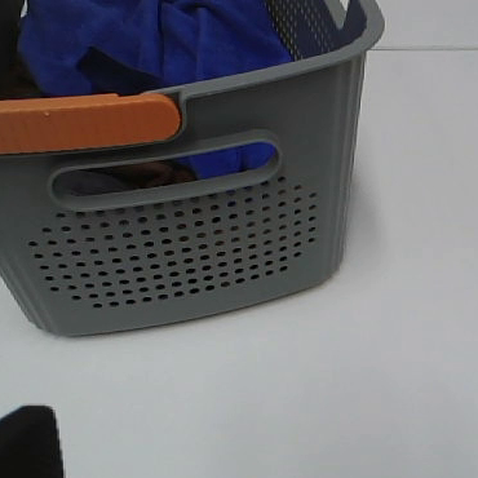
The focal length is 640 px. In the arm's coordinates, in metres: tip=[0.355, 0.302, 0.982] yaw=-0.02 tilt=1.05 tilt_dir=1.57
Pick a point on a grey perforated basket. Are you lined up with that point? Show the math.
Grey perforated basket: at (187, 251)
Spot straight below the gripper: below the image
Gap right in the image ≈ -0.081 m
Gap up in the image ≈ 0.212 m
Image right, in the arm's axes = (cos(yaw), sin(yaw)) = (cos(-0.02), sin(-0.02)) = (1.000, -0.020)
Image up, in the arm's axes = (-sin(yaw), cos(yaw)) = (0.020, 1.000)
Move = gap right * image right + gap up * image up = -0.081 * (1.000, -0.020) + 0.212 * (0.020, 1.000) = (-0.077, 0.214) m
New position = tip + move = (0.355, 0.302) + (-0.077, 0.214) = (0.278, 0.516) m
Distance to move = sqrt((-0.077)^2 + 0.214^2) = 0.227 m
Lined up (within 0.02 m)? 0.227 >= 0.02, so no
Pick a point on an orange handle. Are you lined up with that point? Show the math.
Orange handle: at (93, 122)
Spot straight below the gripper: below the image
Gap right in the image ≈ -0.104 m
Gap up in the image ≈ 0.192 m
Image right, in the arm's axes = (cos(yaw), sin(yaw)) = (cos(-0.02), sin(-0.02)) = (1.000, -0.020)
Image up, in the arm's axes = (-sin(yaw), cos(yaw)) = (0.020, 1.000)
Move = gap right * image right + gap up * image up = -0.104 * (1.000, -0.020) + 0.192 * (0.020, 1.000) = (-0.100, 0.194) m
New position = tip + move = (0.355, 0.302) + (-0.100, 0.194) = (0.255, 0.496) m
Distance to move = sqrt((-0.100)^2 + 0.194^2) = 0.218 m
Lined up (within 0.02 m)? 0.218 >= 0.02, so no
